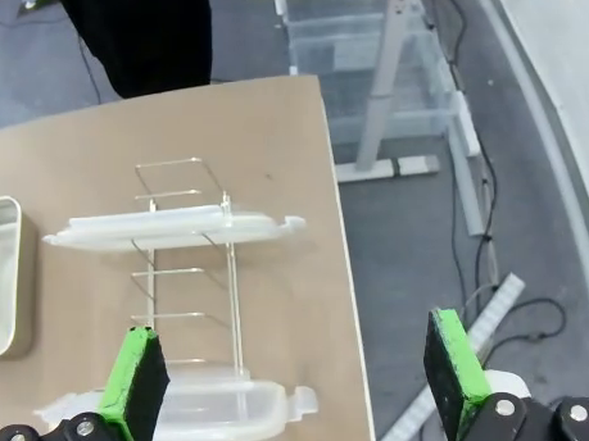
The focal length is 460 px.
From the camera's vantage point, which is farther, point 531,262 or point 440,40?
point 440,40

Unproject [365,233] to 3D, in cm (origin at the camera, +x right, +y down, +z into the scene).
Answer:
(22.2, 4.2, 146.1)

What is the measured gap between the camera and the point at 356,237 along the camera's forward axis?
1459 mm

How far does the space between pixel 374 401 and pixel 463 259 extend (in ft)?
1.732

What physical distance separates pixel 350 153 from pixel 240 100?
102.0 centimetres

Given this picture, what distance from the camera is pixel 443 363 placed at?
0.372ft

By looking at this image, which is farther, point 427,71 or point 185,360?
point 427,71

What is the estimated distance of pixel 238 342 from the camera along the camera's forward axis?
454 millimetres

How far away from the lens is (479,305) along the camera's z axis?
1.360 metres

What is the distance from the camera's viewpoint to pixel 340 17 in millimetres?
1607

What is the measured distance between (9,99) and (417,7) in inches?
67.41

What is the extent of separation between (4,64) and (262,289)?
1993 millimetres

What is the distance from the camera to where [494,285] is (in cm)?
138.0

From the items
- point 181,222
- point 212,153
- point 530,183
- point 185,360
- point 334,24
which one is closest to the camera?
point 181,222

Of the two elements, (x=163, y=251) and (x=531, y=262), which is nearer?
(x=163, y=251)

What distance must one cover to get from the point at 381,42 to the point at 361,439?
2.635ft

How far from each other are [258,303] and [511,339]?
3.744 feet

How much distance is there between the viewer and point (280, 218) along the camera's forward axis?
504mm

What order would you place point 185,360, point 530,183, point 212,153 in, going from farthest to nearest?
point 530,183 → point 212,153 → point 185,360

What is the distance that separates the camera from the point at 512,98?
5.345 feet

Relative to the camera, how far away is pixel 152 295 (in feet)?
1.567

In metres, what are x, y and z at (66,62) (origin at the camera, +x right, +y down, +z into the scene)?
(-0.968, -0.671, 1.736)

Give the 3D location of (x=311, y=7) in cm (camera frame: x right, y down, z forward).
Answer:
(6.4, -86.4, 175.3)
